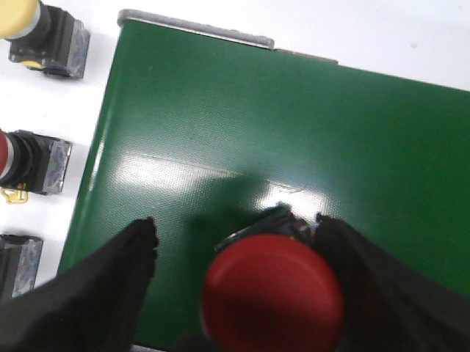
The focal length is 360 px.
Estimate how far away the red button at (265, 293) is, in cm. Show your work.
Actual size ≈ 3.7 cm
Edge pixels: (203, 293), (341, 293)
Size in the image = 341 - 203 = 138 px
Depth = focal length × actual size / size in the image = 360 × 3.7 / 138 = 9.7 cm
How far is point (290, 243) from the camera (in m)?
0.099
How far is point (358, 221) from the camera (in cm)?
17.0
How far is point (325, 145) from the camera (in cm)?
17.3
